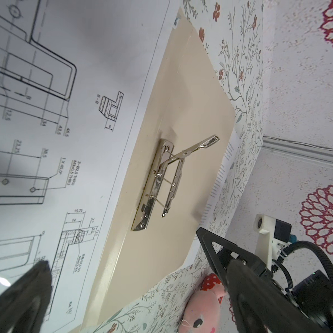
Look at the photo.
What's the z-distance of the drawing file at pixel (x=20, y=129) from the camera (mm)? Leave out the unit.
89
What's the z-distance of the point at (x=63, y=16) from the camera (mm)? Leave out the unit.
91
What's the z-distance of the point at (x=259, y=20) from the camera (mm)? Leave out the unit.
336
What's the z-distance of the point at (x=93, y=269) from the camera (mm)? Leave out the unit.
169
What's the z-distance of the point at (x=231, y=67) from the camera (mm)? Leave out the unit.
292
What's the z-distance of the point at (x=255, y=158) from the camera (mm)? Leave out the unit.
708
